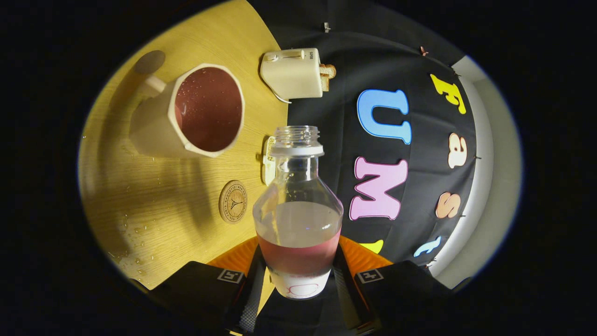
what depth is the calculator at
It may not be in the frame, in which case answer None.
None
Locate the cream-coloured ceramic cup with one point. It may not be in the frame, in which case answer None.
(186, 114)
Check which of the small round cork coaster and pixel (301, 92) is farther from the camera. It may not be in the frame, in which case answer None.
pixel (301, 92)
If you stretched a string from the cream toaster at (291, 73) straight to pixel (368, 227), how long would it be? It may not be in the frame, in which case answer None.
34.2 in
